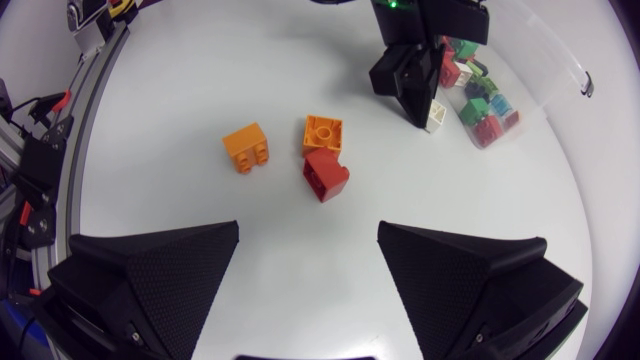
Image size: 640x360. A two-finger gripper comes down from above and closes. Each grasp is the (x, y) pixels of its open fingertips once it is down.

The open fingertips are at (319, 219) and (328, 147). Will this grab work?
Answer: Yes

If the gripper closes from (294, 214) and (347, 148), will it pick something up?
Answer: No

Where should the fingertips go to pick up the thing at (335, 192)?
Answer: [[277, 186], [365, 172]]

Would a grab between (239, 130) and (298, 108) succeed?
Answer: No

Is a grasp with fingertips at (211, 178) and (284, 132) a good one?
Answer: Yes

